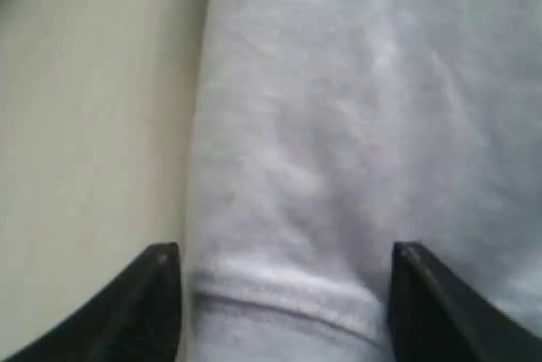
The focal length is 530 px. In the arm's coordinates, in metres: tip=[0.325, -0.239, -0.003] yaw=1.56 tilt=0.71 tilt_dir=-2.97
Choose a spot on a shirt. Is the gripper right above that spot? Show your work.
Shirt: pixel (295, 298)
Going straight down, the gripper lands at: (288, 281)
Gap right in the picture ≈ 0.002 m
Gap up in the picture ≈ -0.004 m
Picture right, in the arm's axes = (cos(yaw), sin(yaw)) = (cos(1.56), sin(1.56)) = (0.011, 1.000)
Picture up, in the arm's axes = (-sin(yaw), cos(yaw)) = (-1.000, 0.011)
Move = gap right · picture right + gap up · picture up = 0.002 · (0.011, 1.000) + (-0.004) · (-1.000, 0.011) = (0.004, 0.002) m
New position = tip + move = (0.325, -0.239) + (0.004, 0.002) = (0.329, -0.237) m
Length of the move = √(0.004² + 0.002²) = 0.004 m
Lined up (within 0.02 m)? 0.004 < 0.02, so yes
